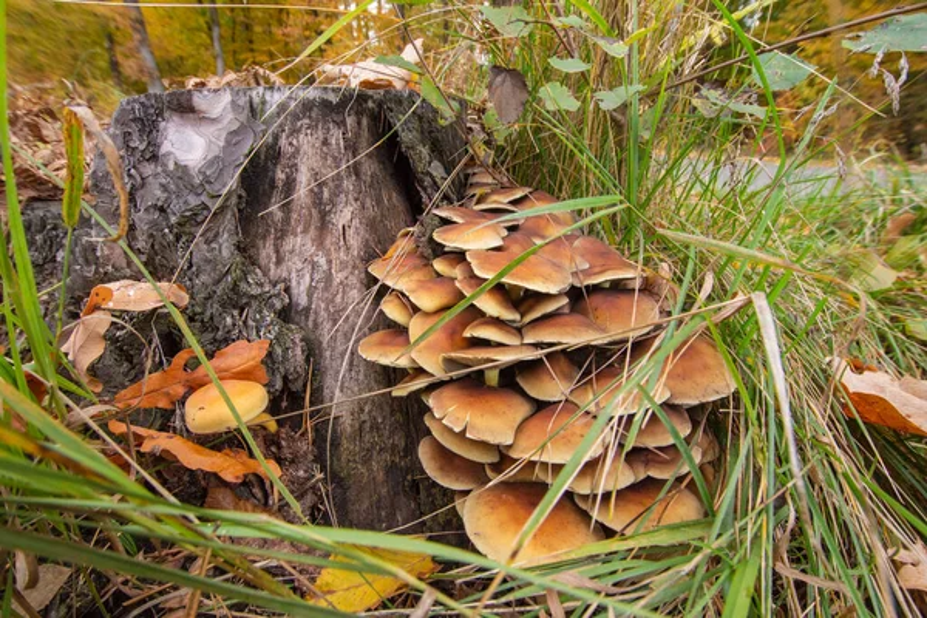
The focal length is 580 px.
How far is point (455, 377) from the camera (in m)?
0.308
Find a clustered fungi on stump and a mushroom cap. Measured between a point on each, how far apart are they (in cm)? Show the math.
Clustered fungi on stump: pixel (541, 374), depth: about 29.4 cm
Mushroom cap: pixel (513, 515), depth: about 27.0 cm
Difference in the image plane: about 6.5 cm
Depth difference = 29.4 - 27.0 = 2.4 cm
Total distance = sqrt(difference in the image plane^2 + depth difference^2) = sqrt(6.5^2 + 2.4^2) = 6.9 cm
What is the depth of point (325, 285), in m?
0.339
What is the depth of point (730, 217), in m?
0.419
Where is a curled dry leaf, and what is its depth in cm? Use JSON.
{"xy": [196, 453], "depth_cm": 26.5}
